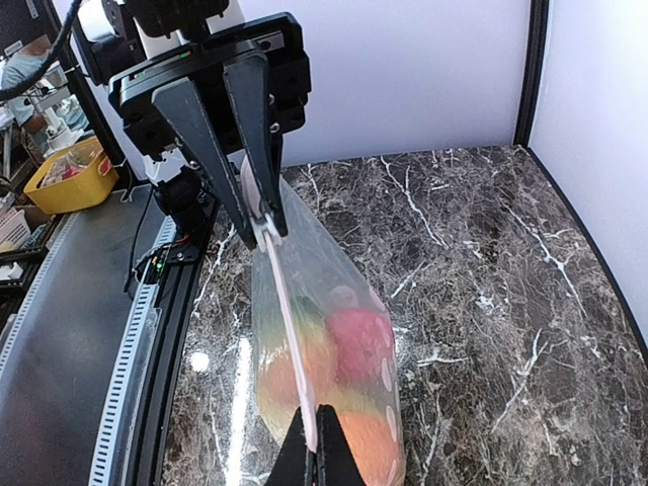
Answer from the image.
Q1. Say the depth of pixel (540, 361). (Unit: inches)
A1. approx. 15.1in

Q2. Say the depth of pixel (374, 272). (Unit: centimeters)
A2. approx. 53.6cm

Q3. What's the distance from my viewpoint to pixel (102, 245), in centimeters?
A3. approx. 69.8cm

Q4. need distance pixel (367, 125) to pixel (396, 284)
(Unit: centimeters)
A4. approx. 39.5cm

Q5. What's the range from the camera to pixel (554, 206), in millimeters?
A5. approx. 559mm

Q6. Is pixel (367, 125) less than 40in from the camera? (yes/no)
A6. yes

